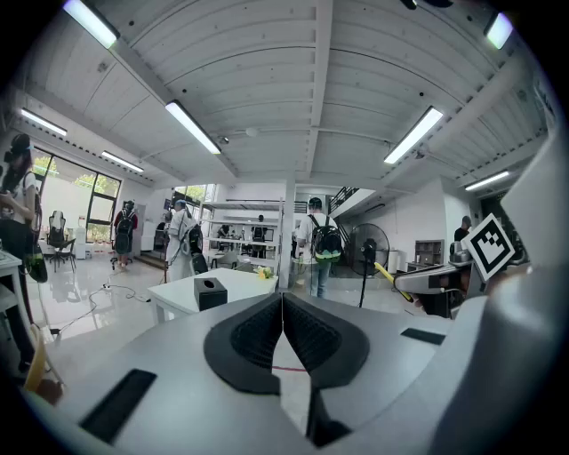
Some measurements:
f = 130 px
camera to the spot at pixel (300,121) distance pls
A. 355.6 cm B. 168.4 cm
B. 168.4 cm

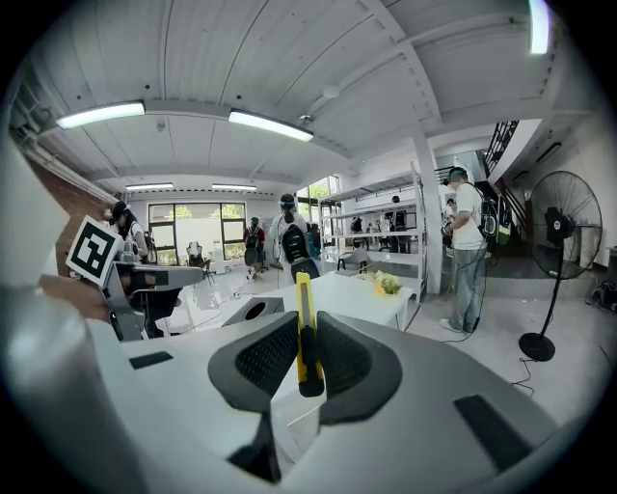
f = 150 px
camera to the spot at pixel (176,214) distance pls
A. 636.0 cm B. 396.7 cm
B. 396.7 cm

